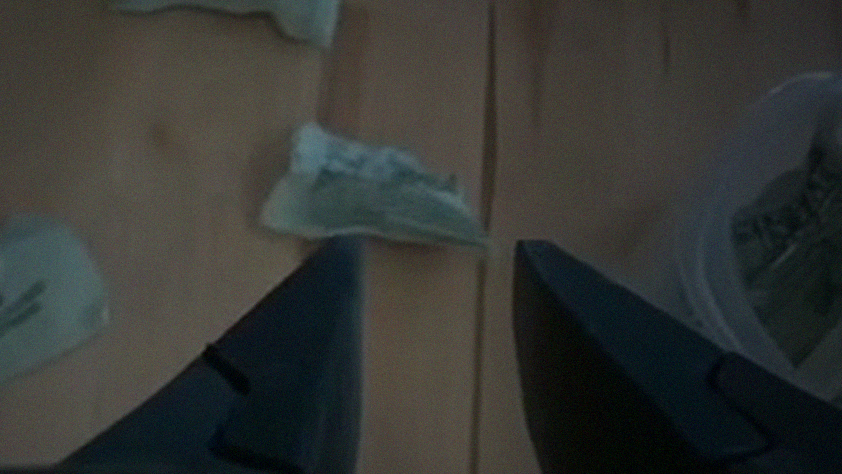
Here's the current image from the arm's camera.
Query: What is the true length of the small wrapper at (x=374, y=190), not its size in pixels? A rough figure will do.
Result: 2 inches
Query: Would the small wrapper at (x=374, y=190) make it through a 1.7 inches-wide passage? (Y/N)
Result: Y
